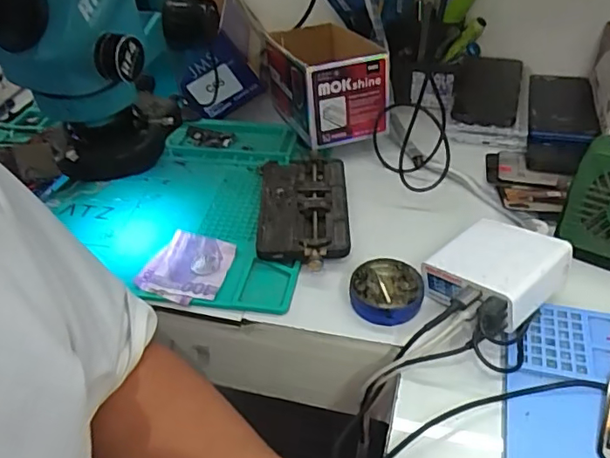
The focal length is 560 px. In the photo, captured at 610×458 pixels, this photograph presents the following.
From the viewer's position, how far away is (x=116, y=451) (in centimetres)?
34.9

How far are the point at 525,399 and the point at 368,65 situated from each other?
356 millimetres

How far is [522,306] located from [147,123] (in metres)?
0.34

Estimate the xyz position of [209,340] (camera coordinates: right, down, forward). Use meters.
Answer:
(-0.087, 0.101, 0.504)

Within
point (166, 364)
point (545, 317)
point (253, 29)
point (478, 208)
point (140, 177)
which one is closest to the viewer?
point (166, 364)

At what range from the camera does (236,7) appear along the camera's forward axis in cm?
74.0

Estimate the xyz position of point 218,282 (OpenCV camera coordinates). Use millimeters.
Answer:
(-77, 47, 495)

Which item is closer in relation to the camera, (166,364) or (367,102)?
(166,364)

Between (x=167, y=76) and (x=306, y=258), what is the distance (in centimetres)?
22.1

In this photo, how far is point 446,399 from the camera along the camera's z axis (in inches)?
16.17

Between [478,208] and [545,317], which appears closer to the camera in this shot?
[545,317]

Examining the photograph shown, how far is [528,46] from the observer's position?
2.784 ft

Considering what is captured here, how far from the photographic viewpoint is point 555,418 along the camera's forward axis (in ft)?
1.26

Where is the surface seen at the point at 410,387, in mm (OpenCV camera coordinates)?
(79, 119, 415)

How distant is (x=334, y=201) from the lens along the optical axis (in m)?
0.56

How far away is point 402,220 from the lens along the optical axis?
0.57m

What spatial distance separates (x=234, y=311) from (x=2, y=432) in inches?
9.98

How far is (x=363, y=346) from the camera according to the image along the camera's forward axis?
454mm

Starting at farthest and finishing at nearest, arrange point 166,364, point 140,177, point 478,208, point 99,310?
point 140,177 → point 478,208 → point 166,364 → point 99,310

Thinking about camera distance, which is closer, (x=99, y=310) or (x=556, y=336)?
(x=99, y=310)

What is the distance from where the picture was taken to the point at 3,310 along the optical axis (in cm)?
24.0

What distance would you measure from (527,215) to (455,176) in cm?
9.3

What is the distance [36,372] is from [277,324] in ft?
0.79
